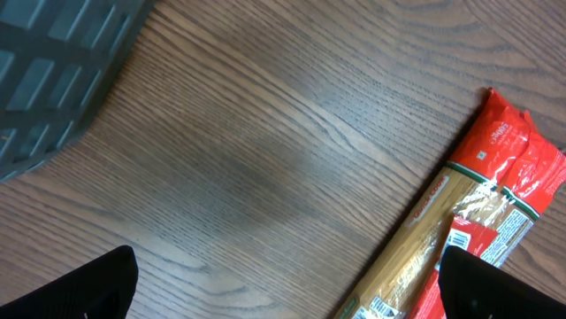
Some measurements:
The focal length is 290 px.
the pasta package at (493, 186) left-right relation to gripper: right
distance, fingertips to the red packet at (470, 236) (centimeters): 17.7
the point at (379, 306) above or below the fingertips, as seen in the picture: below
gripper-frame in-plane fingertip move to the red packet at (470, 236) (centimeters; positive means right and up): [13.6, -6.8]
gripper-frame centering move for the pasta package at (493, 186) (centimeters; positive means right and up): [15.4, -3.7]
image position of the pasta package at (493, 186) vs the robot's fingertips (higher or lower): higher
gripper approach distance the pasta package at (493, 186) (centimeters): 10.9
